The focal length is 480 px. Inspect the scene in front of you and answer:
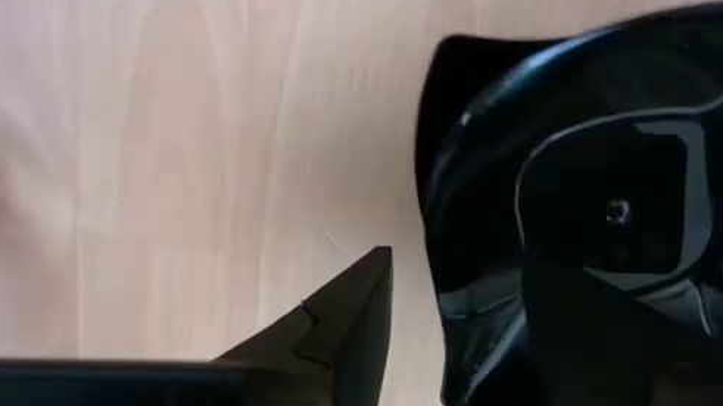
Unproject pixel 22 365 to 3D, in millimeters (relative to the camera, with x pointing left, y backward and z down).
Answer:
(25, -37, 12)

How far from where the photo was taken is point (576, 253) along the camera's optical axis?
0.328 ft

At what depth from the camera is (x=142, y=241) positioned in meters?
0.146

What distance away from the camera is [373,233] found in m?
0.139

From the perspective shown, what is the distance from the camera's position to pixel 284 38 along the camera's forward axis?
0.127m

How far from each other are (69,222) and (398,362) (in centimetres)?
10.6

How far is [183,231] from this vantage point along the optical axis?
5.66 inches

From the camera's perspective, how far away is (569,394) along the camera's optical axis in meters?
0.070

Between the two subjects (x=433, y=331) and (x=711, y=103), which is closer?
(x=711, y=103)

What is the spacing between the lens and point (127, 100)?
135 millimetres

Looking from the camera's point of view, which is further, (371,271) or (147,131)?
(147,131)

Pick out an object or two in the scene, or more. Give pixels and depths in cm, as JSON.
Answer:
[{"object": "glossy black squarish plate", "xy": [630, 180], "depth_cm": 9.5}]

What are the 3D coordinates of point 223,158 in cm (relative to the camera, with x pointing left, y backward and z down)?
(3.9, -13.7, -1.3)

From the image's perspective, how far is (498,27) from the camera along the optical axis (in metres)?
0.121

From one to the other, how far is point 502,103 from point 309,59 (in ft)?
0.192

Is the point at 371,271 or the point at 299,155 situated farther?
the point at 299,155

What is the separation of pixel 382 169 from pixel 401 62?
3.0 cm
